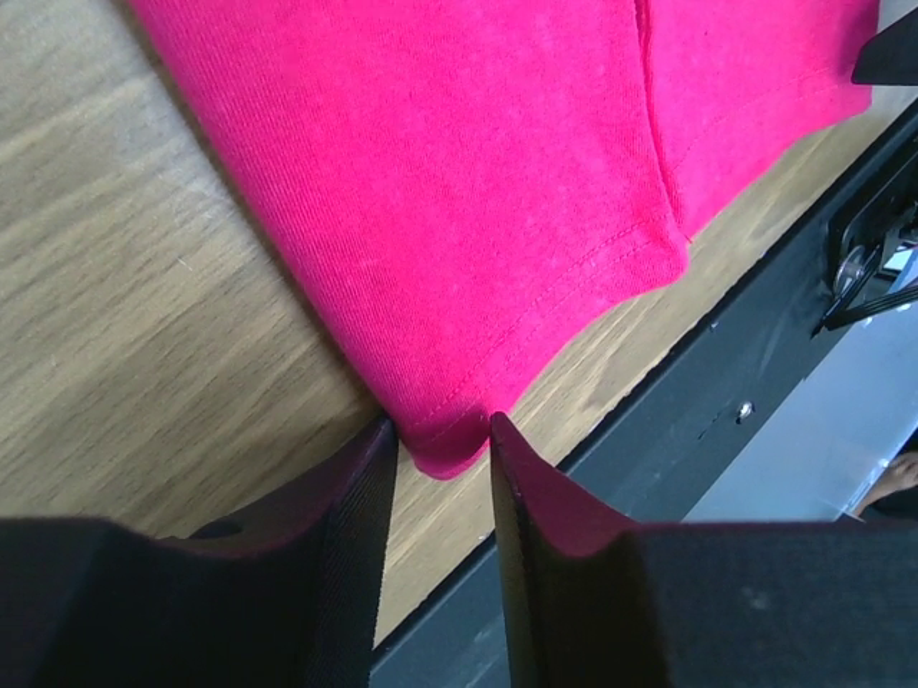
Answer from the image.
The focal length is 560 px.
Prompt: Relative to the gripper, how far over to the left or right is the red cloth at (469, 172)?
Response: Right: 0.8 cm

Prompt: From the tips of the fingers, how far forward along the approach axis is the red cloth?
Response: 3.3 cm

